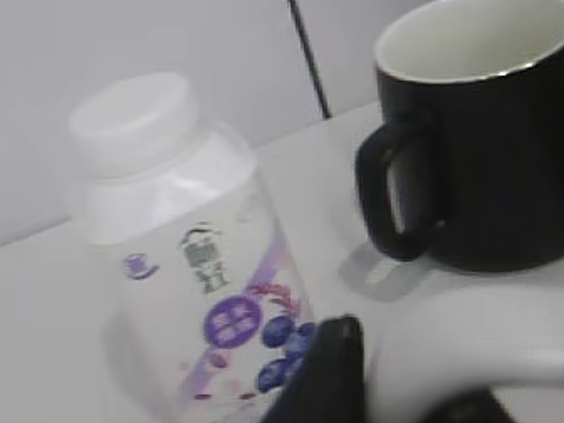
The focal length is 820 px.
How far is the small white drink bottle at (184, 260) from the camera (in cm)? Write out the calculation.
Physical span ≈ 5.2 cm
Endpoints: (118, 295), (273, 215)
Apparent span = √((273 − 118)² + (295 − 215)²) = 174 px
Distance = focal length × physical span ÷ apparent span = 820 × 5.2 ÷ 174 = 24.5 cm
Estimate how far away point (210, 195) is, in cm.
24.6
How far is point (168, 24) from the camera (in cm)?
41.5
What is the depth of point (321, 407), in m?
0.09
